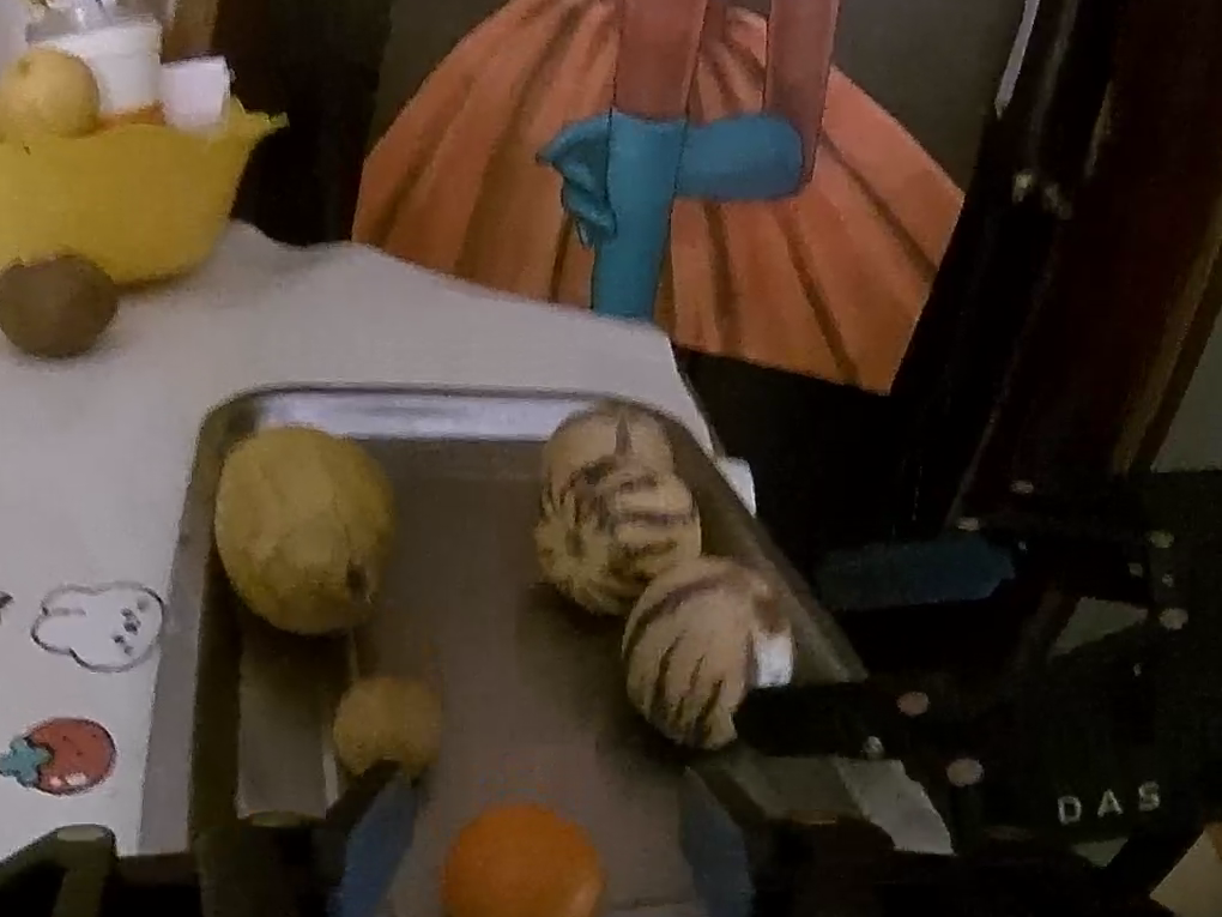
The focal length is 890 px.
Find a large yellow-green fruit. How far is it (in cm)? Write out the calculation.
Pixel: (307, 510)
Opposite edges: (282, 628), (321, 430)
Size in the image = √((321 - 282)² + (628 - 430)²) = 202 px
True size ≈ 5.6 cm
Distance = focal length × true size / size in the image = 890 × 5.6 / 202 = 24.7 cm
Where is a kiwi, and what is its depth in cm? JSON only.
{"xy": [54, 305], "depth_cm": 34.6}
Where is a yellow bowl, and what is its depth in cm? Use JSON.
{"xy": [133, 195], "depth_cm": 39.0}
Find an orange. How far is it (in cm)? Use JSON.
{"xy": [520, 873], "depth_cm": 16.8}
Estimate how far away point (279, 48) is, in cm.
67.5
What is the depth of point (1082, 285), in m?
0.764
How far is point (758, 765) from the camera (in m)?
0.242
